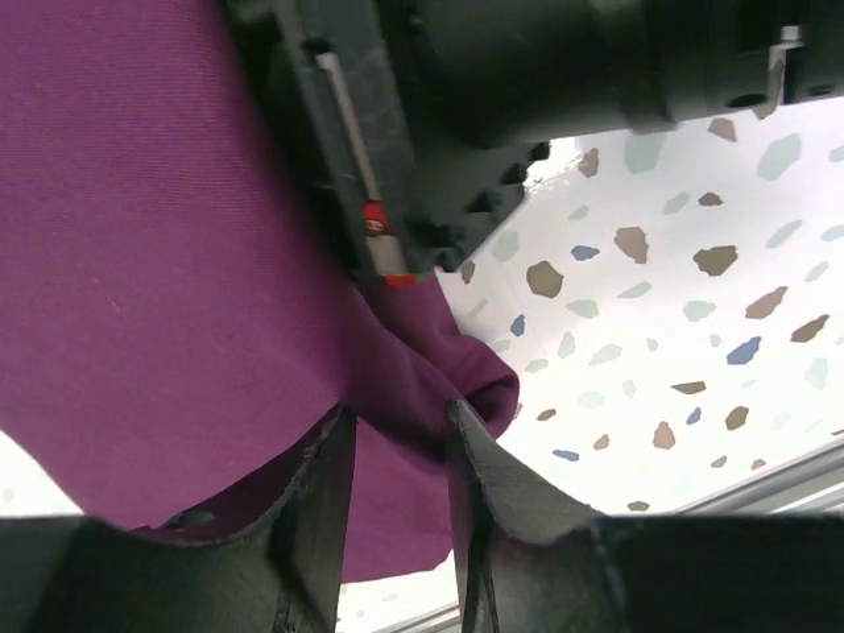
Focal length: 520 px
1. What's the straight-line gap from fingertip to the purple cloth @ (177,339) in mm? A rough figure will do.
roughly 84 mm
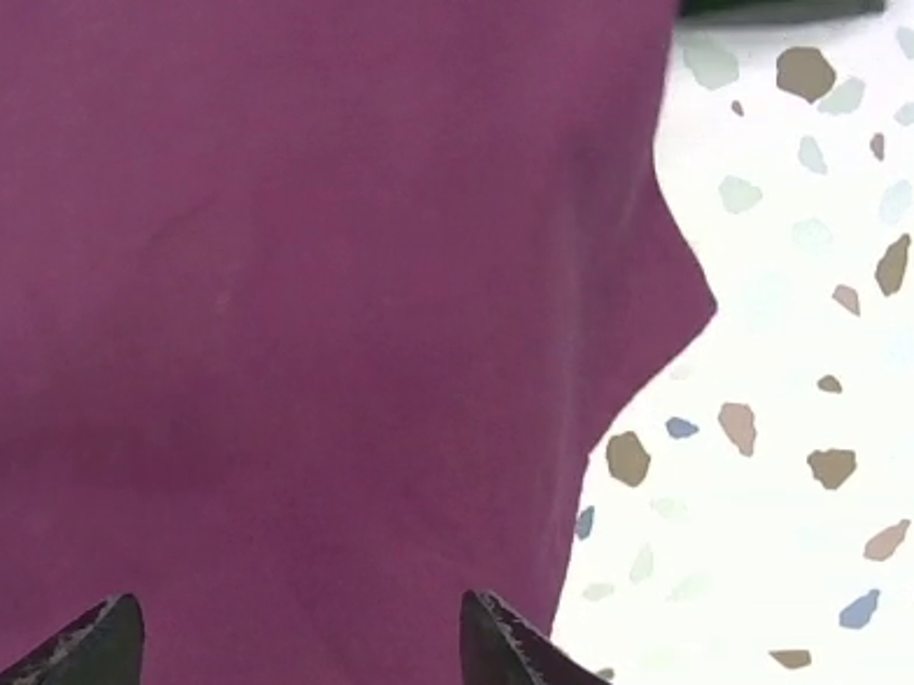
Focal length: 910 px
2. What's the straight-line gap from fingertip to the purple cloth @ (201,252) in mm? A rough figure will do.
roughly 119 mm
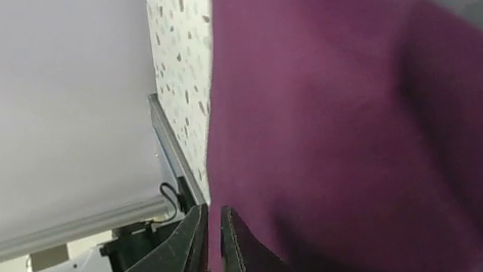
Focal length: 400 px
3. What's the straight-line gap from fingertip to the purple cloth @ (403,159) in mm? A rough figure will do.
roughly 67 mm
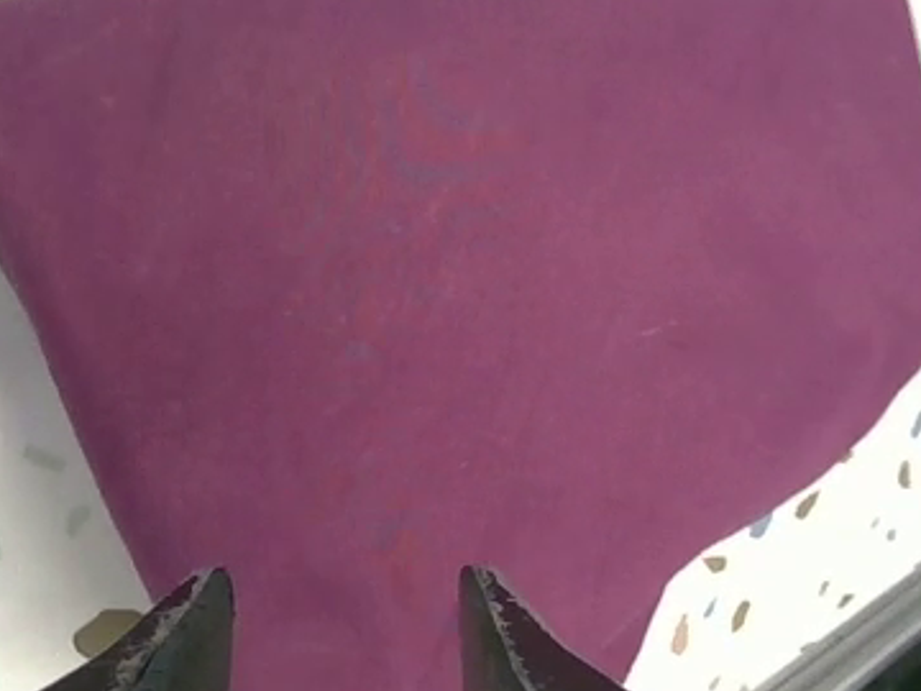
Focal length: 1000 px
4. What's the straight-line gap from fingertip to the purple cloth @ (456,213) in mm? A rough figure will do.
roughly 104 mm
